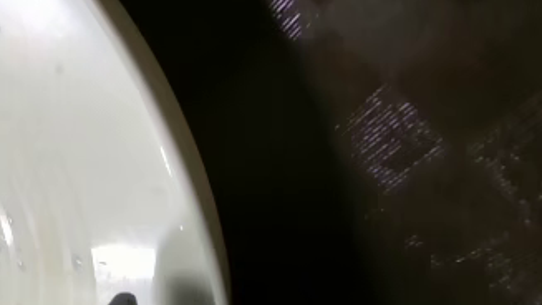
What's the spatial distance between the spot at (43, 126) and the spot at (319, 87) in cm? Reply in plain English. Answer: The distance is about 5.1 centimetres.
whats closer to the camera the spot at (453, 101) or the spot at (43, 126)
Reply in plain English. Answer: The spot at (453, 101), by the look of it.
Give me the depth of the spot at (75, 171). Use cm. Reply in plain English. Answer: I'd say 9.6 centimetres.
